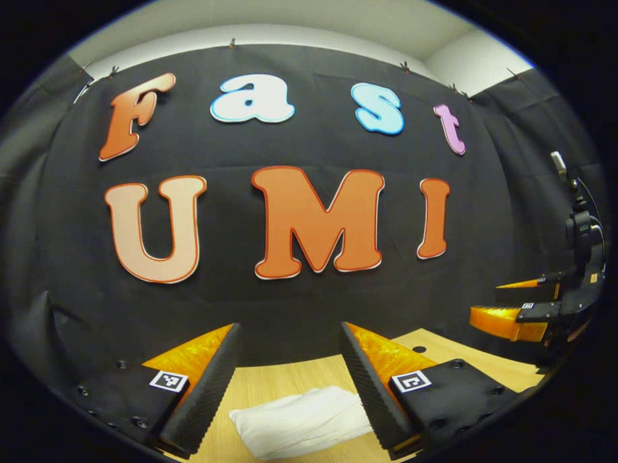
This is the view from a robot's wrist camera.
Input: Quick check: how far is the spot at pixel (247, 174) from the spot at pixel (205, 225)?
a. 31 centimetres b. 10 centimetres c. 18 centimetres d. 6 centimetres
Output: c.
Input: Quick check: how far is the spot at pixel (441, 207) from the spot at pixel (384, 369)?
a. 76 centimetres b. 153 centimetres c. 217 centimetres d. 108 centimetres
Output: a.
Input: Quick check: how far is the spot at pixel (388, 202) from the spot at pixel (196, 145)?
a. 57 centimetres b. 88 centimetres
Output: a.
